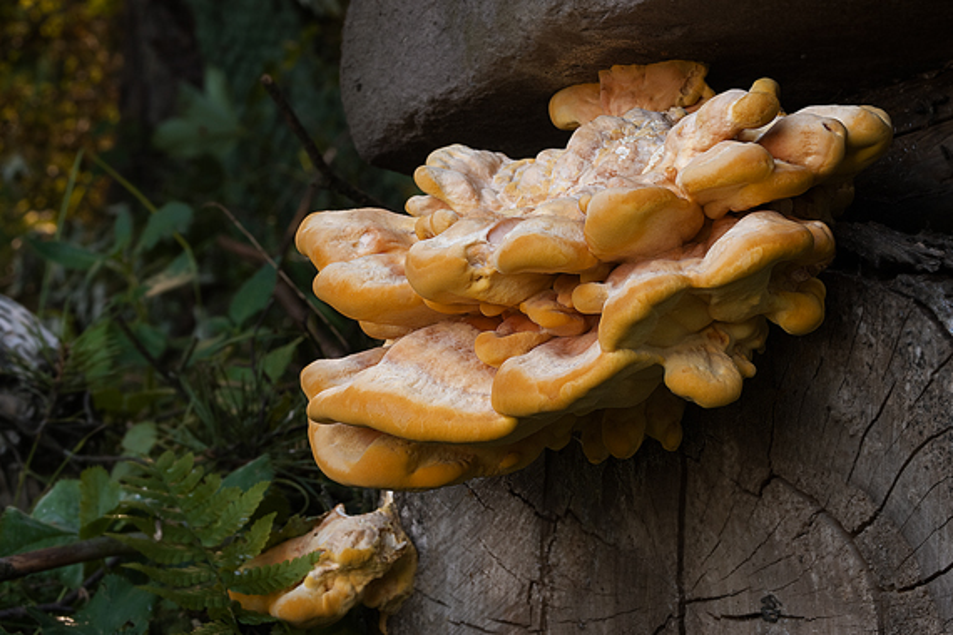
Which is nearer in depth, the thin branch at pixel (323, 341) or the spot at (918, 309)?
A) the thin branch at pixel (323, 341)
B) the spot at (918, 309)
B
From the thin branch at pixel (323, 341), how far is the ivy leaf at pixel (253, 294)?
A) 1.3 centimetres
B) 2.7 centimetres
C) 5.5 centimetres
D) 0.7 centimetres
C
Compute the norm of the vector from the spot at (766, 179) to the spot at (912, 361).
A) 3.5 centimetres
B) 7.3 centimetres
B
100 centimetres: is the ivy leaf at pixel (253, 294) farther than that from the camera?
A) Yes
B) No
B
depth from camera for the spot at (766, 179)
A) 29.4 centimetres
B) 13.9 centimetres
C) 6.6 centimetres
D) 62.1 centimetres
A
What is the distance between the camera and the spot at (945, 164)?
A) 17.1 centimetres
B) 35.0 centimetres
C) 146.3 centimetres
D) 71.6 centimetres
B
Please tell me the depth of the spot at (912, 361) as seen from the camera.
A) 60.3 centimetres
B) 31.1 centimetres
B
